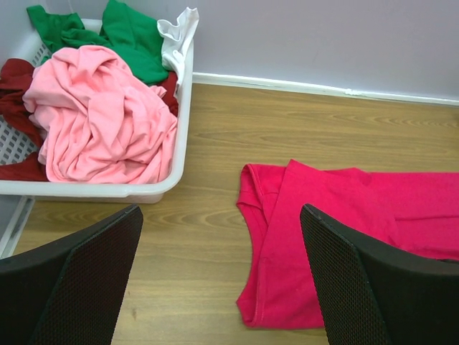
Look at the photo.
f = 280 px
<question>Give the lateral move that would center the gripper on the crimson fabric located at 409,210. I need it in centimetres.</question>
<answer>30.9 to the right</answer>
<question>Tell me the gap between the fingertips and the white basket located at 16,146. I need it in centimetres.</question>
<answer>39.2</answer>
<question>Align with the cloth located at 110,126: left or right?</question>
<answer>left</answer>
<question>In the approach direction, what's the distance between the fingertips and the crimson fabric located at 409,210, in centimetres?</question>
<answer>17.7</answer>
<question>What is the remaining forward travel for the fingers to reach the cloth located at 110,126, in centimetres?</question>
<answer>18.7</answer>
